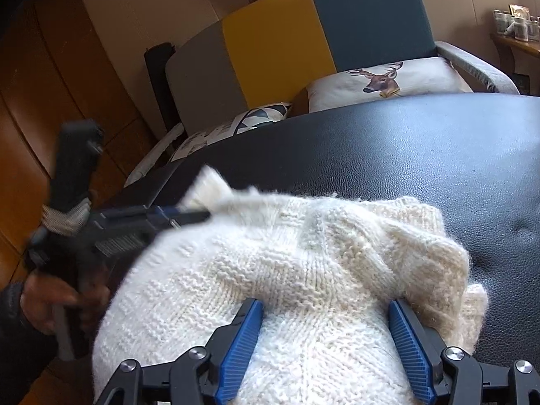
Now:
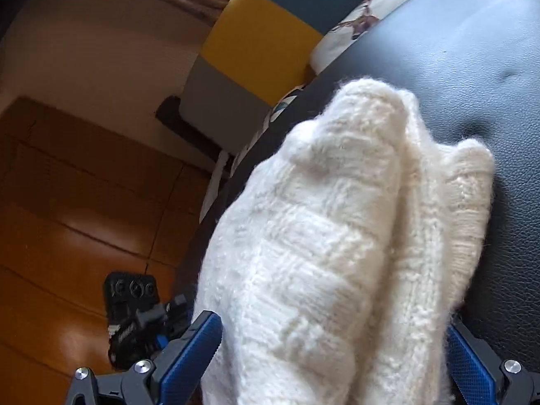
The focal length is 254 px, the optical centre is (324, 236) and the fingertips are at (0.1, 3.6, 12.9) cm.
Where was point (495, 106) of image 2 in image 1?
[504, 249]
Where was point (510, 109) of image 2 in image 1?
[515, 258]
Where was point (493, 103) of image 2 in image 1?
[503, 246]
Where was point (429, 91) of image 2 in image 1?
[449, 202]
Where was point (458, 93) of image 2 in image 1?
[475, 220]
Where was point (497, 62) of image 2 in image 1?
[516, 208]
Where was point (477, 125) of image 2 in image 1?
[485, 259]
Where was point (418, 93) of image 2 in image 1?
[438, 198]
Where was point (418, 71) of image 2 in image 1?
[443, 175]
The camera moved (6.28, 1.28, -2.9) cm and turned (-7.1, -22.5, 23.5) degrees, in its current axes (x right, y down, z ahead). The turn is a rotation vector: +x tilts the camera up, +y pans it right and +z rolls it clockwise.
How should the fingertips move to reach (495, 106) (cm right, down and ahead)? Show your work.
In image 1: (504, 249)
Lens distortion: too large to triangulate
Depth ≈ 11.8 cm
Right of the camera ≈ 10.9 cm
Down from the camera ≈ -8.3 cm
Offset = (right, down, depth) − fingertips = (10.9, -8.3, 11.8) − (0.1, 3.6, 12.9) = (10.8, -11.9, -1.1) cm
Between the fingers? no
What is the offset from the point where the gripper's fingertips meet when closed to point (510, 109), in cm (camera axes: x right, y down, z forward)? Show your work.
In image 1: (515, 258)
Lens distortion: too large to triangulate
Depth ≈ 10.9 cm
Right of the camera ≈ 11.4 cm
Down from the camera ≈ -7.8 cm
Offset = (right, down, depth) − fingertips = (11.4, -7.8, 10.9) − (0.1, 3.6, 12.9) = (11.3, -11.4, -2.0) cm
Between the fingers? no
